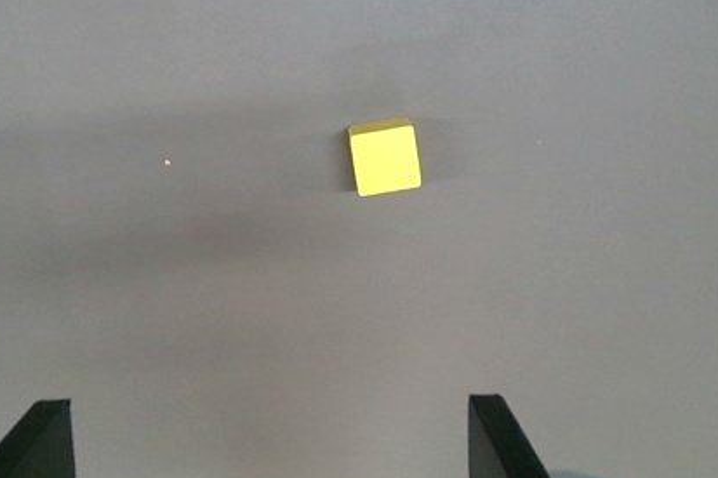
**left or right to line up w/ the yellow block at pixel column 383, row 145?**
right

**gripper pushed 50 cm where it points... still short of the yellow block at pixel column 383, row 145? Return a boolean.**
False

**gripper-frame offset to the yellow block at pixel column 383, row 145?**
Right by 6.6 cm; up by 3.3 cm; forward by 36.2 cm

